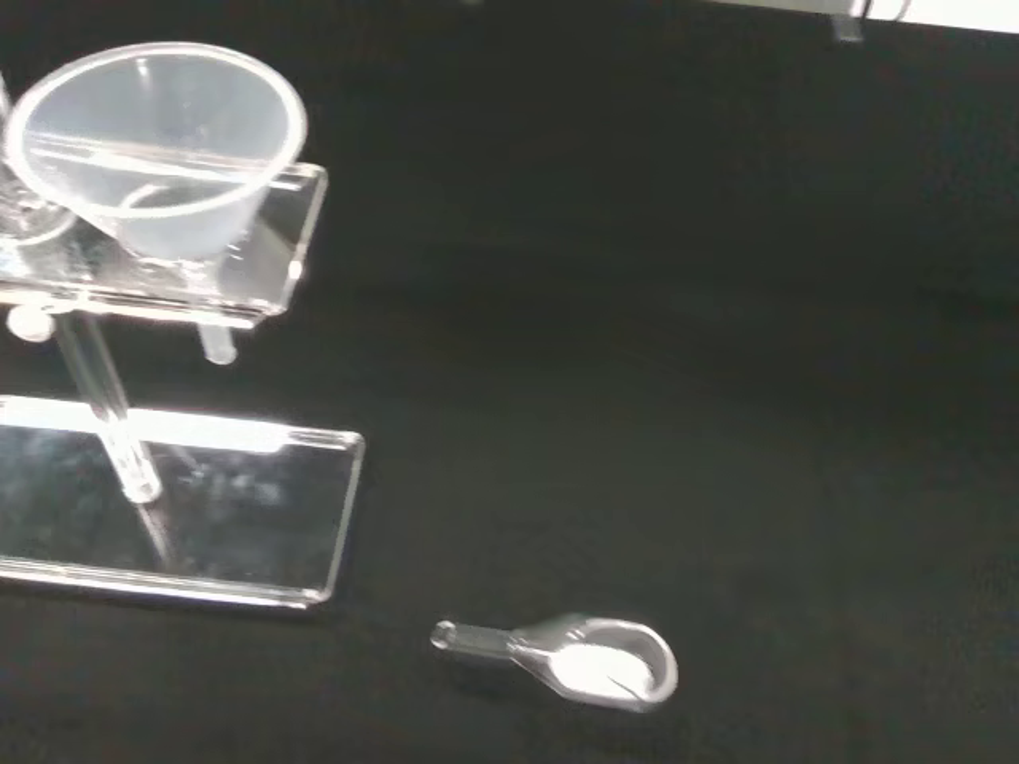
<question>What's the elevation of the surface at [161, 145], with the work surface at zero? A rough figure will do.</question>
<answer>0.20m</answer>
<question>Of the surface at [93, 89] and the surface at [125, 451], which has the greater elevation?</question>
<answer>The surface at [93, 89]</answer>
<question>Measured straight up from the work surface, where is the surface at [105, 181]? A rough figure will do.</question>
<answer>0.21m</answer>
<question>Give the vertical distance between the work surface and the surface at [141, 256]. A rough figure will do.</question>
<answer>0.19m</answer>
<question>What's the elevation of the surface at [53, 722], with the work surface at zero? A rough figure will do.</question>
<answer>0.00m</answer>
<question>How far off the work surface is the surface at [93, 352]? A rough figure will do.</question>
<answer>0.11m</answer>
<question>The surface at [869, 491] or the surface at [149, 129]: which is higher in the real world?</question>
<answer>The surface at [149, 129]</answer>
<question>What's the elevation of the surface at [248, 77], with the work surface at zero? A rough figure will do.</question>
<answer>0.22m</answer>
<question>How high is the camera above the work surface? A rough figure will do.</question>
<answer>0.41m</answer>
